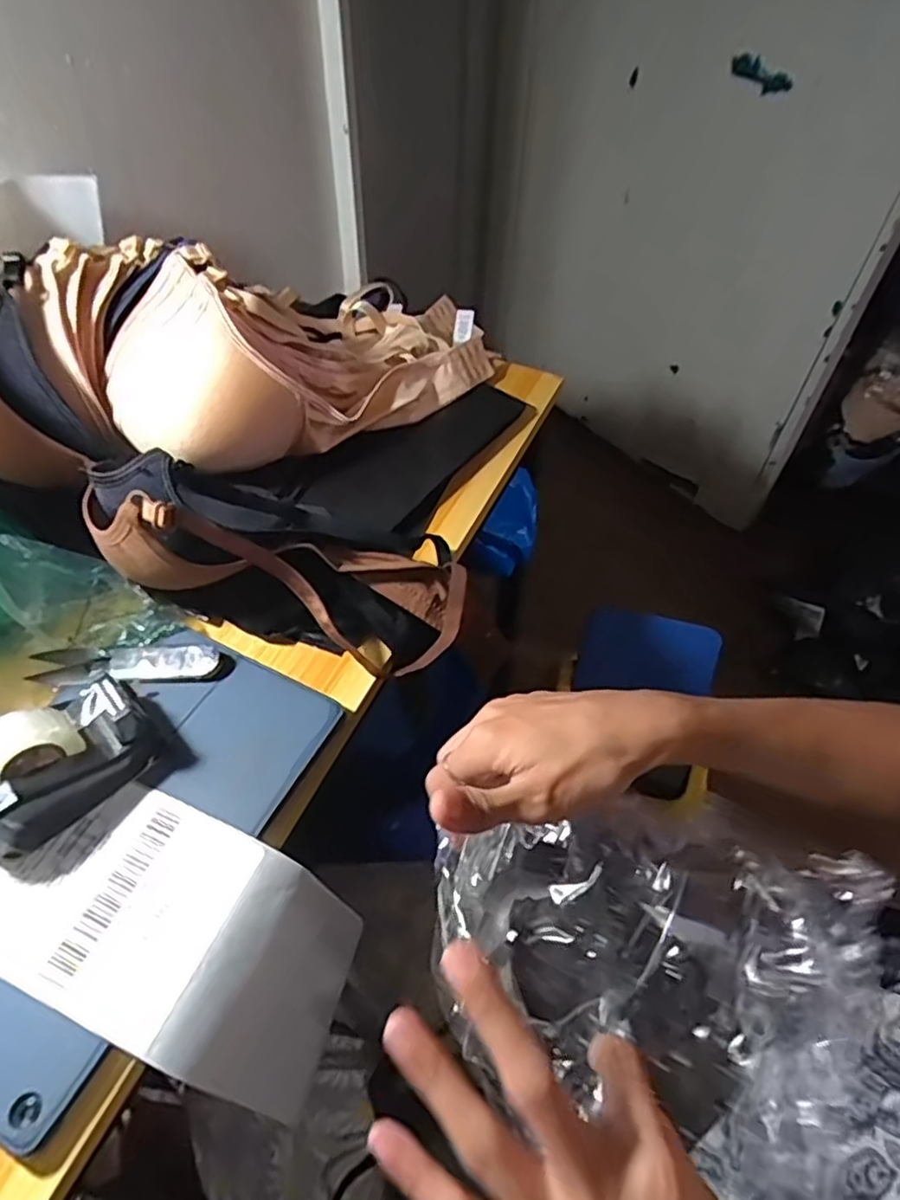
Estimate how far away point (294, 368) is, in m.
0.506
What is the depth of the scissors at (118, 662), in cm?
41.7
